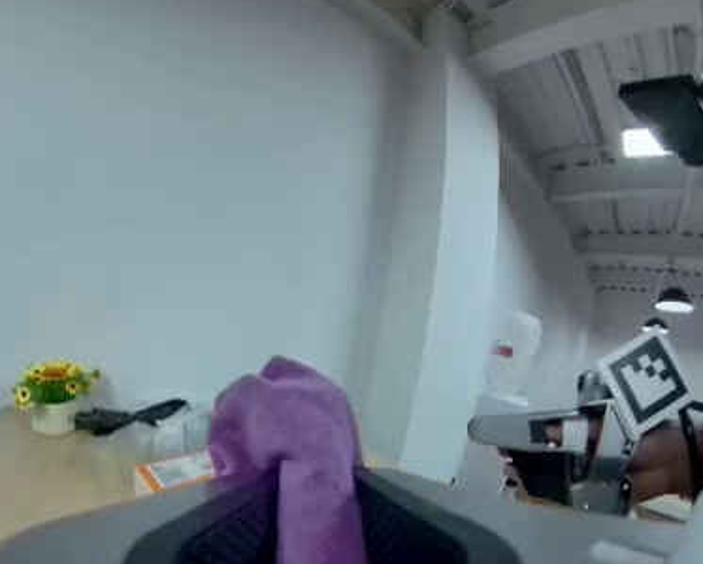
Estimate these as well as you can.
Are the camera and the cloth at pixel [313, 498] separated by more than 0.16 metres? nope
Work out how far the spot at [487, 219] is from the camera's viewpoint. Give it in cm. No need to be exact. around 141 centimetres
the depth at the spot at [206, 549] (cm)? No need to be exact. around 4 centimetres
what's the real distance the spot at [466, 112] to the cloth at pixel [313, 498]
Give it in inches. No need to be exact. around 68 inches
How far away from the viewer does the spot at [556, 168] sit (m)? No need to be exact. around 2.46 metres
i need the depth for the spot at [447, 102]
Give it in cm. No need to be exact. around 126 centimetres
